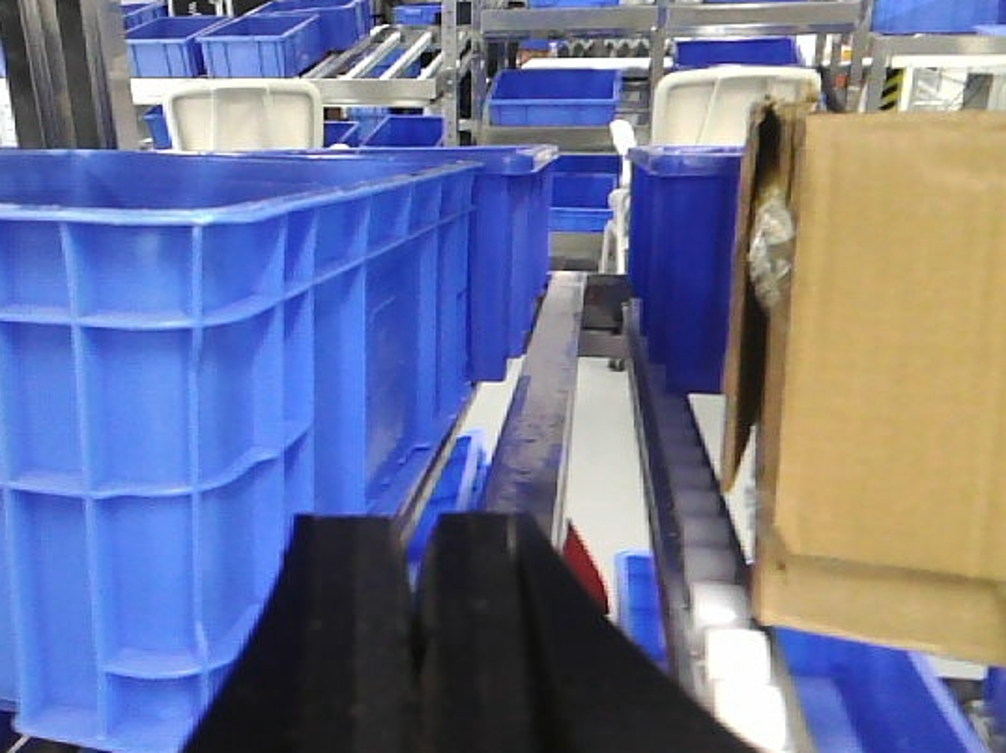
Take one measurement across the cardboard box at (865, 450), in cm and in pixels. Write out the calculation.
Real span ≈ 18.4 cm
Opposite edges: (865, 116), (865, 638)
Apparent span = 638 - 116 = 522 px
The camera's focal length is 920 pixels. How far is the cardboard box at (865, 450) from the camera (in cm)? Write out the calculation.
Distance from the camera = focal length · real span / apparent span = 920 · 18.4 / 522 = 32.4 cm
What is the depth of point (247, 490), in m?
0.28
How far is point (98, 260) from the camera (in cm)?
24.0
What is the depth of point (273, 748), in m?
0.07
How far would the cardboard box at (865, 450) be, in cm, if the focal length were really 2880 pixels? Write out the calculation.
Distance from the camera = focal length · real span / apparent span = 2880 · 18.4 / 522 = 101.5 cm
